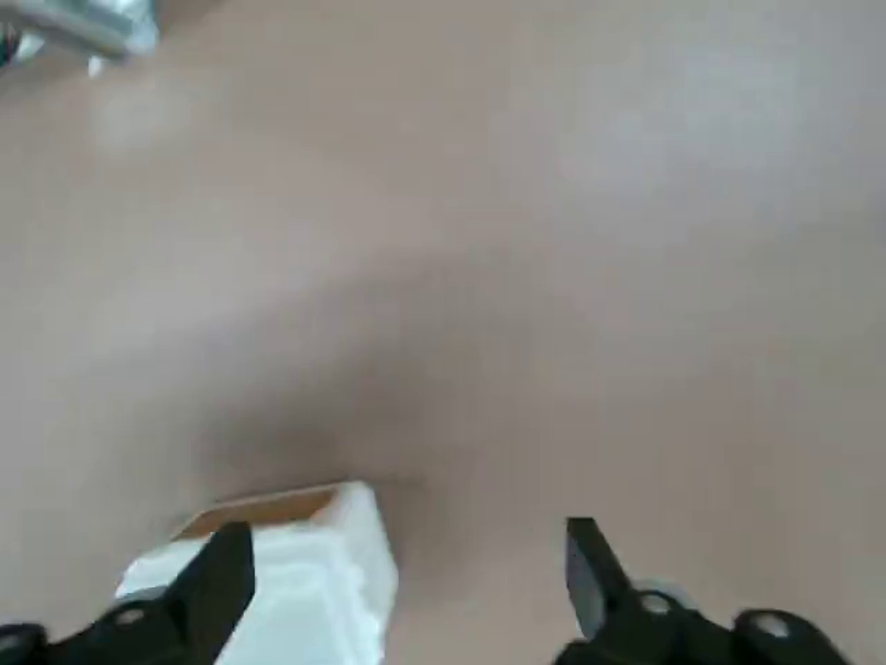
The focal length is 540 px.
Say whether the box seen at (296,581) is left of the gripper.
yes
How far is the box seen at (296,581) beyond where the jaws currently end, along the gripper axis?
roughly 10.4 inches
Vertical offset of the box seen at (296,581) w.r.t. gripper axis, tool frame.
down: 7.1 inches
